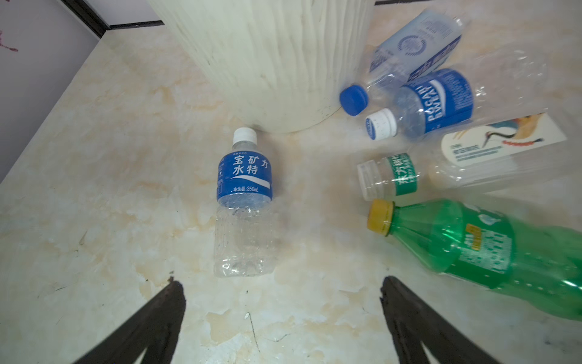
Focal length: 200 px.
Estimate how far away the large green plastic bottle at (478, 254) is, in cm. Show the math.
Real size ≈ 5.2 cm
Edges: (472, 281), (489, 211)
Apparent size = sqrt((489 - 472)^2 + (281 - 211)^2) = 72 px
Distance = focal length * real size / apparent size = 200 * 5.2 / 72 = 14.4 cm
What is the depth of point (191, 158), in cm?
32.1
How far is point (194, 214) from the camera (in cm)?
28.3
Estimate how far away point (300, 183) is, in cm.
26.3
